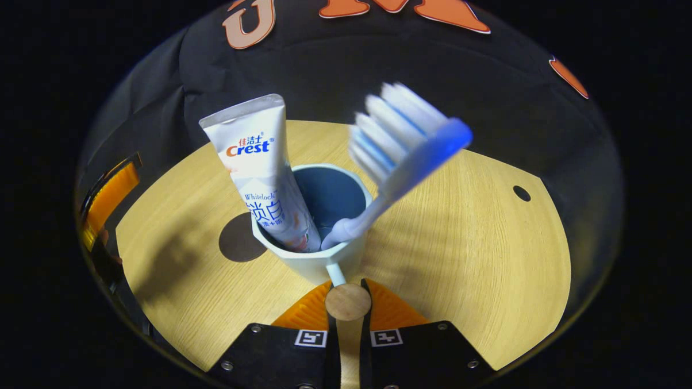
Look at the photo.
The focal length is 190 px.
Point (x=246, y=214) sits 11.3 inches from the camera.
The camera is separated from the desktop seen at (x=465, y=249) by 8.6 inches.
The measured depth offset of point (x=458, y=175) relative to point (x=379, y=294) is 10.0 inches.
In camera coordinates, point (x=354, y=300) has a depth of 3.5 inches.
